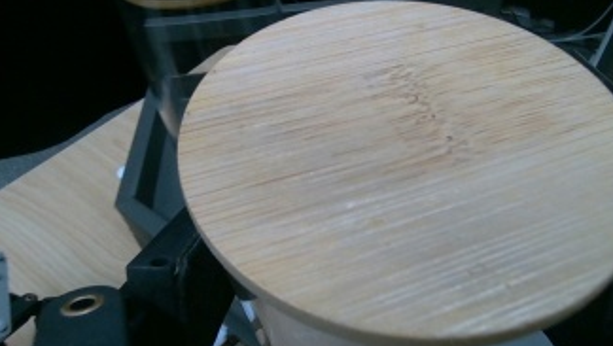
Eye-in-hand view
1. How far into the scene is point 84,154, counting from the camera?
~18.5in
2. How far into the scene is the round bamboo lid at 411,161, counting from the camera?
~2.3in
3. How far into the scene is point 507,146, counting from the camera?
~2.4in
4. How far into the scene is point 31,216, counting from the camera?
~16.3in
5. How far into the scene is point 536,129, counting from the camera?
~2.4in
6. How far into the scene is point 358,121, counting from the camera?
~2.5in
